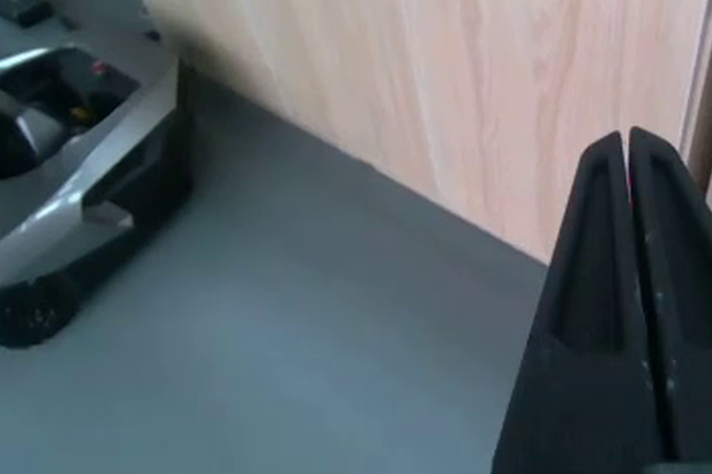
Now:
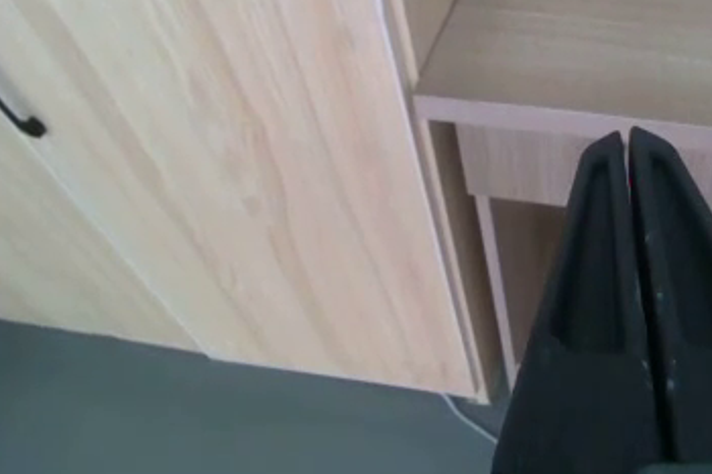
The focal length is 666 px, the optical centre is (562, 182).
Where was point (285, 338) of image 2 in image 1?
[511, 202]
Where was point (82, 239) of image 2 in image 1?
[396, 67]
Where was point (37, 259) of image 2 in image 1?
[355, 77]
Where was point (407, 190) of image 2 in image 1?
[676, 85]
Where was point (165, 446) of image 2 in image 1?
[390, 260]
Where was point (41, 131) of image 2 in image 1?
out of view
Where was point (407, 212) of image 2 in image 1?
[667, 106]
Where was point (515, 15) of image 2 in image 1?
out of view
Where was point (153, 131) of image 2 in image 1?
out of view
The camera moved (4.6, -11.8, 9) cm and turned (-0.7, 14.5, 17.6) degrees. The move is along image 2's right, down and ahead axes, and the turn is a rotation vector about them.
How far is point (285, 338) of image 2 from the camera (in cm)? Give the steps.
Same point in image 1: (511, 202)
Lens distortion: small
With the camera's turn undone = (511, 202) rotated by (0.7, -14.5, -17.6) degrees = (345, 237)
Disparity in y = 237 − 338 = -101 px
Pixels from centre = 237 − 182 = 55 px
Depth = (focal length × move down − pixels from centre × move ahead) ÷ disparity = (666 × (-11.8) − 55 × 9) ÷ (-101) = (-7858.8 − 495) ÷ (-101) = -8353.8 ÷ (-101) = 82.7 cm
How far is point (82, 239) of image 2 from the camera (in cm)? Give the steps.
Same point in image 1: (396, 67)
Lens distortion: too large to triangulate
Estimated depth ≈ 71.3 cm
